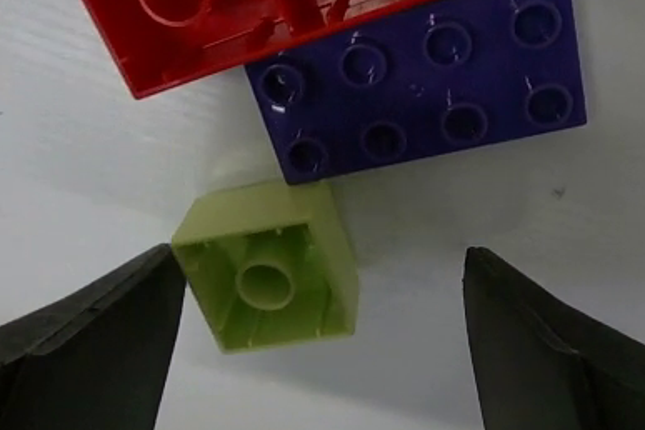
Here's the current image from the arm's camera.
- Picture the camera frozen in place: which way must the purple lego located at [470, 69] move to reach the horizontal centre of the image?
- Left.
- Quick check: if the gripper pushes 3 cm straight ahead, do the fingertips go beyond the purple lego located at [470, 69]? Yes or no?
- Yes.
